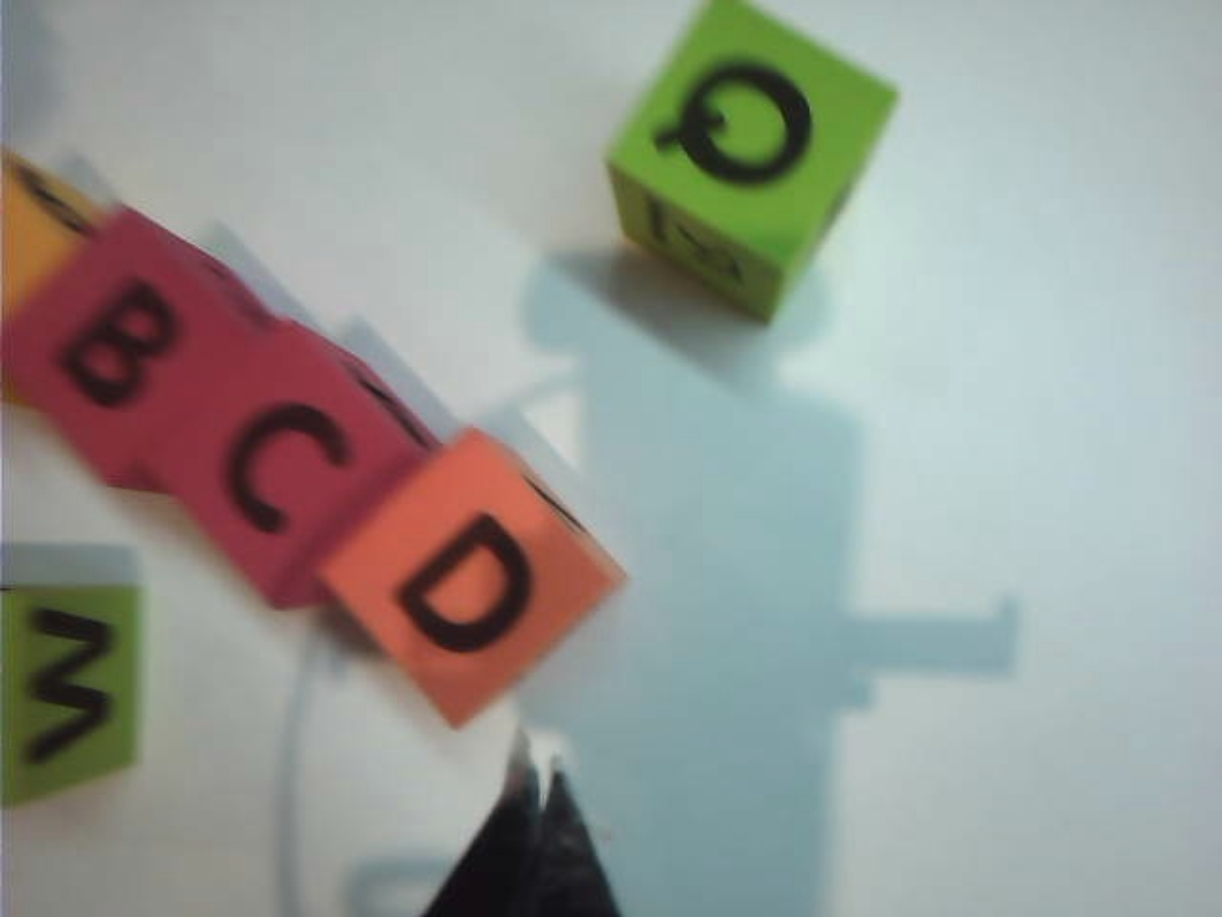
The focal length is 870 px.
[request] Width of the orange block seen at <468, 572> please.
A) 5.3 cm B) 3.5 cm
[reply] A
[request] What's the straight distance from the orange block seen at <468, 572> over to the cube seen at <736, 161>?
A) 30.4 cm B) 18.8 cm C) 49.1 cm D) 11.6 cm
[reply] D
